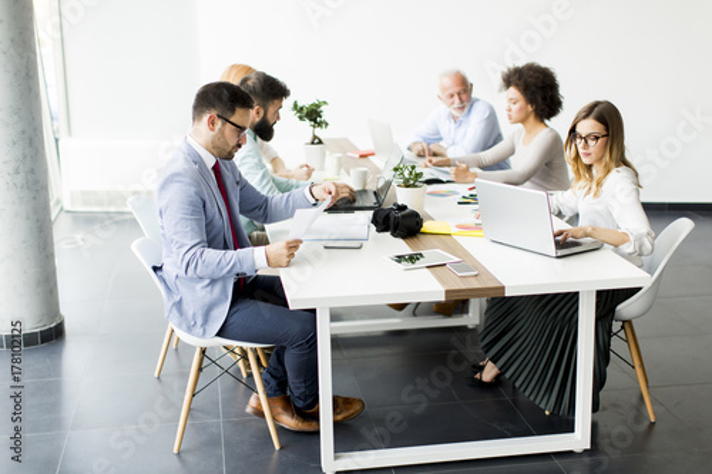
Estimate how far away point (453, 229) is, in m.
3.442
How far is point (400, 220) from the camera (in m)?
3.357
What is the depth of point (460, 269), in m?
2.907
